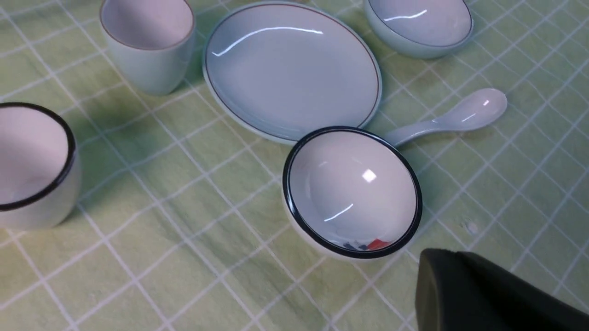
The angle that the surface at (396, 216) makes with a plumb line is 37°.
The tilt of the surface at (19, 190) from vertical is 22°.
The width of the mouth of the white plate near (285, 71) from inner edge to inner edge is 0.16 m.
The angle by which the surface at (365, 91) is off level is 21°.
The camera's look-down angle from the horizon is 58°.
